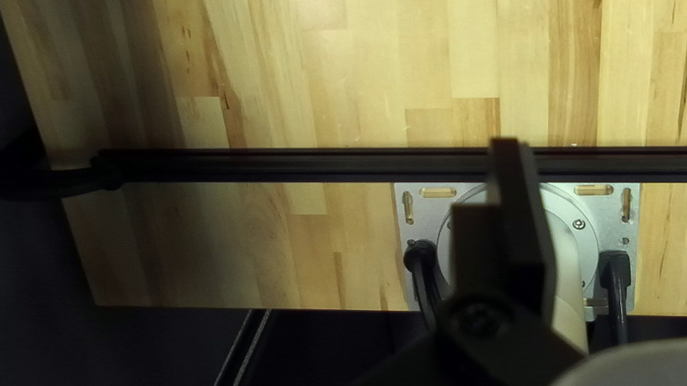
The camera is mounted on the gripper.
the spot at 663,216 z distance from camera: 0.58 meters
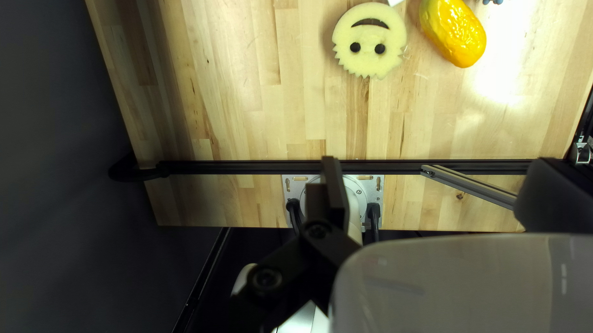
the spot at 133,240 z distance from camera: 0.67 meters
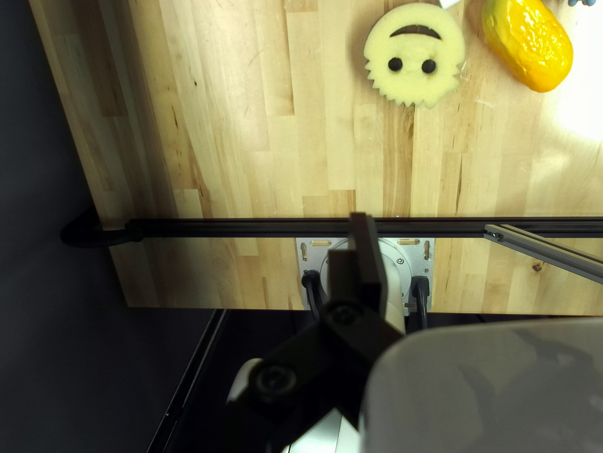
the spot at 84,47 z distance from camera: 0.54 meters
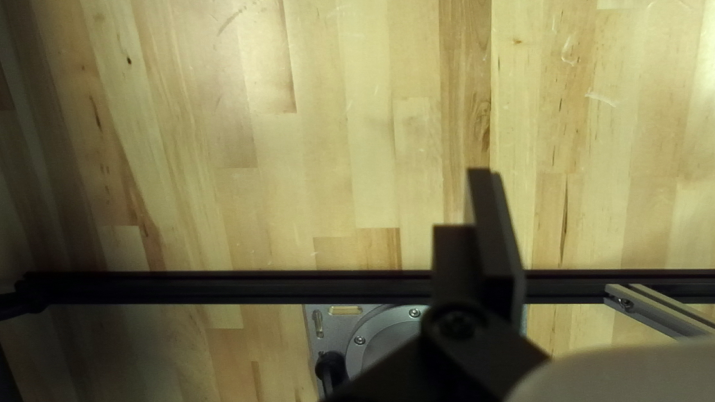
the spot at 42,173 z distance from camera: 0.56 meters
